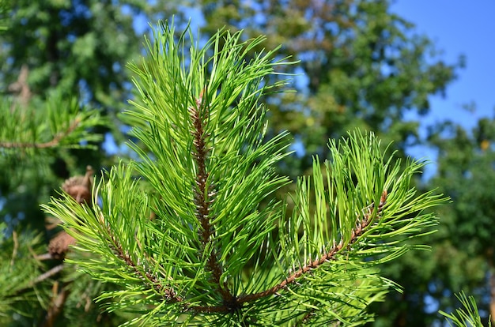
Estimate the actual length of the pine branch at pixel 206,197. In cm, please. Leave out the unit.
14.8

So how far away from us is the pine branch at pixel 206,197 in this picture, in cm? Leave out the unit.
62.1

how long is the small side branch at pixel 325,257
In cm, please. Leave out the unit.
13.2

